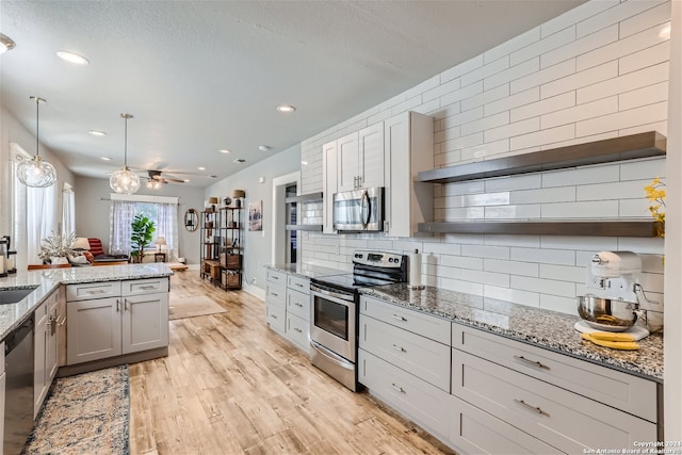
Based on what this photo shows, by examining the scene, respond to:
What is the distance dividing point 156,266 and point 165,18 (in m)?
2.81

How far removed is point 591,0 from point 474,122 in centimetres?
87

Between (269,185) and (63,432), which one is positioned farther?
(269,185)

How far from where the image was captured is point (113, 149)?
5277mm

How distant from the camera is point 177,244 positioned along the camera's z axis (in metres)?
10.1

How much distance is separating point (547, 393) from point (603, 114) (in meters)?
1.48

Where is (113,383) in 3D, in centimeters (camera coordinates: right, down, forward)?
(-199, 136, 286)

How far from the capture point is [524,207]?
6.90 feet

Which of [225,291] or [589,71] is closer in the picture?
[589,71]

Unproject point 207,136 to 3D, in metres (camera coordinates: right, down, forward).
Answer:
(-1.85, -1.25, 4.52)

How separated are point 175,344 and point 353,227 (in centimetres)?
253

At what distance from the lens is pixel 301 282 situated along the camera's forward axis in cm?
348

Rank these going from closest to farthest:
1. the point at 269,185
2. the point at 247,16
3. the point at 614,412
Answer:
the point at 614,412 < the point at 247,16 < the point at 269,185

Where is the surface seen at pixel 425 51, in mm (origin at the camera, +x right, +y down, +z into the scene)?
(603, -1251, 2328)

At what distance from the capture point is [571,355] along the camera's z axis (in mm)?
1397

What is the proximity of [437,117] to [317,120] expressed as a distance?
5.13 feet

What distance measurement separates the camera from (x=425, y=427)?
2137 millimetres

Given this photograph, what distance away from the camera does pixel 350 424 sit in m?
2.27

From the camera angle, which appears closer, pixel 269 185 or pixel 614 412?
pixel 614 412

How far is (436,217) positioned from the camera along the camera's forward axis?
8.84ft

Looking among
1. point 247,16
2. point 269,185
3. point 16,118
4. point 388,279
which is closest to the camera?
point 247,16

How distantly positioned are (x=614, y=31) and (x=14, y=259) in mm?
5218

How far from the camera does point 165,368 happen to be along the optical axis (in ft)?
10.4
